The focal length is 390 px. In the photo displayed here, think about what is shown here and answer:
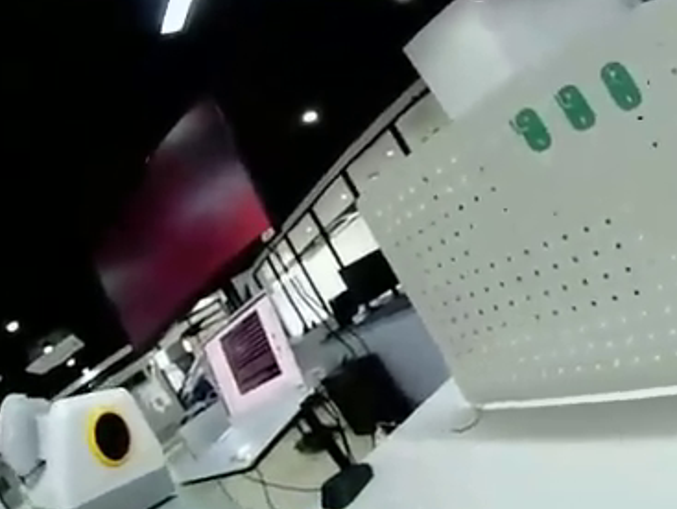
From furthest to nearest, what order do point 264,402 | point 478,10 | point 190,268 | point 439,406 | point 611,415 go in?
point 478,10 → point 264,402 → point 190,268 → point 439,406 → point 611,415

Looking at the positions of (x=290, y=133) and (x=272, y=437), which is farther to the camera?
(x=290, y=133)

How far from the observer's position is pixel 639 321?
0.992 ft

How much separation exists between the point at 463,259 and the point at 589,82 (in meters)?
0.263

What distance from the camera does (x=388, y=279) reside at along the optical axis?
310.1cm

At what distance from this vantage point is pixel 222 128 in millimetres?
728

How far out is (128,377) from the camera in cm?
551.4

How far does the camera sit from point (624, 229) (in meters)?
0.292

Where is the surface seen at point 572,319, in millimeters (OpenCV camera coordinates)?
(255, 64, 368)

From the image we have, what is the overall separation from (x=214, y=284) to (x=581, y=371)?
696mm

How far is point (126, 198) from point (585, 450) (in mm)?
1033

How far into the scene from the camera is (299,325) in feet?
19.742

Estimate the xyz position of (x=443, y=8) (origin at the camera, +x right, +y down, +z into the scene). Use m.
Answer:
(0.664, -1.961, 2.518)

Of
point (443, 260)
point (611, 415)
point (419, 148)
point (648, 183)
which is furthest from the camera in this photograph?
point (443, 260)

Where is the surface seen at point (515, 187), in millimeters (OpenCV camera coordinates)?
(179, -77, 374)

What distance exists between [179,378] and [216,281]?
5.372 m

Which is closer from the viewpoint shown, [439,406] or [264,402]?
[439,406]

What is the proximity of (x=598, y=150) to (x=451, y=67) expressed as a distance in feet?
9.015

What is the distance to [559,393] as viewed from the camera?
0.410 m

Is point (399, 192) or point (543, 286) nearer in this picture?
point (543, 286)

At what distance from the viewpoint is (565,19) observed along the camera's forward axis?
2.019 meters

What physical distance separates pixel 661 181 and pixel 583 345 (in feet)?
0.687

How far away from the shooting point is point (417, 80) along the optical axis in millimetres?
3715
